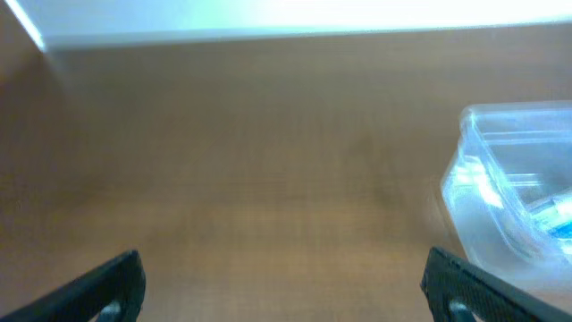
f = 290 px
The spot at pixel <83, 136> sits 40 centimetres from the camera.
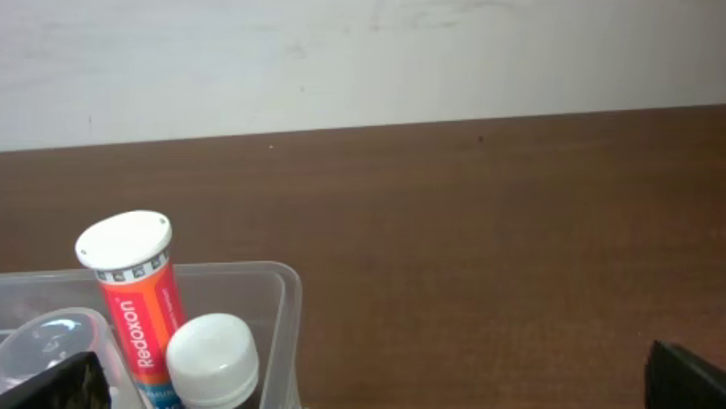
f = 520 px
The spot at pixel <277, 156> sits 57 centimetres from the camera.
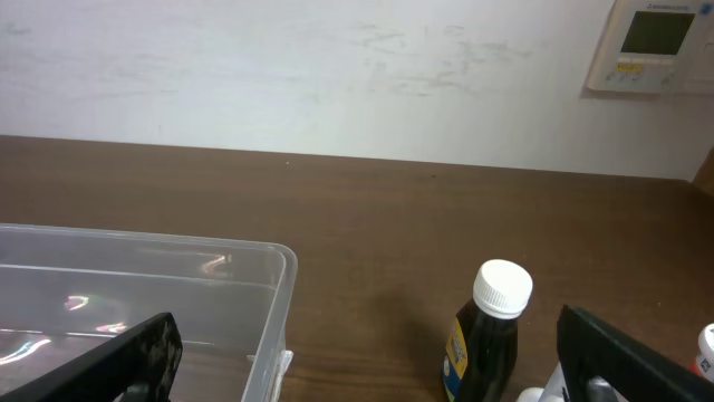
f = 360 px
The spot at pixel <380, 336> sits 30 centimetres from the camera.
